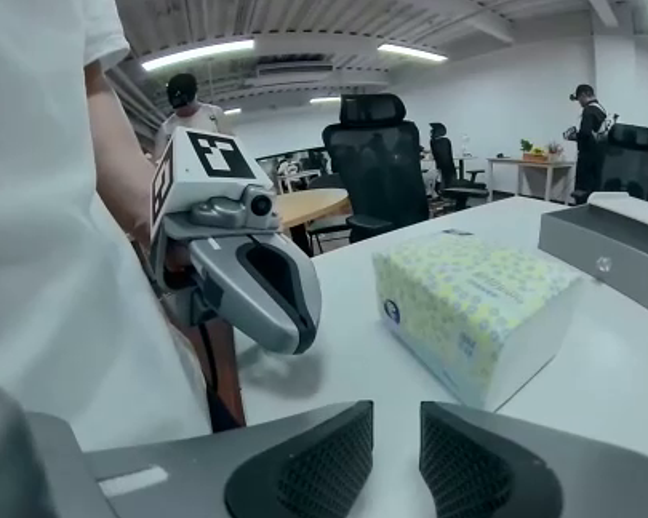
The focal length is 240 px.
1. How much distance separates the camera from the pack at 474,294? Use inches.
approx. 4.2 inches
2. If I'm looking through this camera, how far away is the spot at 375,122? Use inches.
approx. 42.5 inches
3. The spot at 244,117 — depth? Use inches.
approx. 193.2 inches
